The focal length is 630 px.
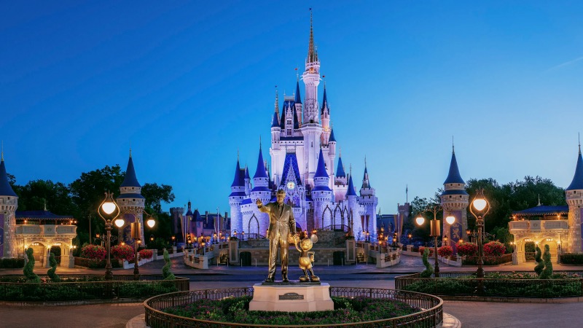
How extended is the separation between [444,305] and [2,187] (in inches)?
1512

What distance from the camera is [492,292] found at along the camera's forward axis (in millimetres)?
20016

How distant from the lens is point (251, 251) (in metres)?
53.9

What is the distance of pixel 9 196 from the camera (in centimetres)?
4684

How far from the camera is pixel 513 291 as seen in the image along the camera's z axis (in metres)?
19.8

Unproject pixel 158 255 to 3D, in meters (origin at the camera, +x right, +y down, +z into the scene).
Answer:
(-11.97, 8.23, 56.53)

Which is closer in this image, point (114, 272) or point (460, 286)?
point (460, 286)

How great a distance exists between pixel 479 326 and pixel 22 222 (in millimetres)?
45073

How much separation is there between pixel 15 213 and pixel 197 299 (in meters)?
36.5

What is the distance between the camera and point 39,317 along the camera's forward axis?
1683 cm

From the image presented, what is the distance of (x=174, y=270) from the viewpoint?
1614 inches

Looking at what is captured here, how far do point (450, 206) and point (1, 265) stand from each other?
35272 mm

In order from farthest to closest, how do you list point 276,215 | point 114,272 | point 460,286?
point 114,272, point 460,286, point 276,215

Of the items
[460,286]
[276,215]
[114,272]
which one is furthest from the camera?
[114,272]

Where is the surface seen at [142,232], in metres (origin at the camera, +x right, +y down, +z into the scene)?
(-14.29, 6.60, 60.25)

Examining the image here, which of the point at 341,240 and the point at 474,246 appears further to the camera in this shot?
the point at 341,240

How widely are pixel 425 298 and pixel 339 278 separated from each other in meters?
18.0

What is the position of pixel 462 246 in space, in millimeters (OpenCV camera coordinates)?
(11977, 5746, 44031)

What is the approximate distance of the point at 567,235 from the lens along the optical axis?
149 feet

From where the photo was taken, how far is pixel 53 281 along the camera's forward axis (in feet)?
71.1

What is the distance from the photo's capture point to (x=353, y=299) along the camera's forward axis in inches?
656

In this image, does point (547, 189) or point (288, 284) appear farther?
point (547, 189)

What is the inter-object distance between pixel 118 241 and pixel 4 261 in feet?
47.1
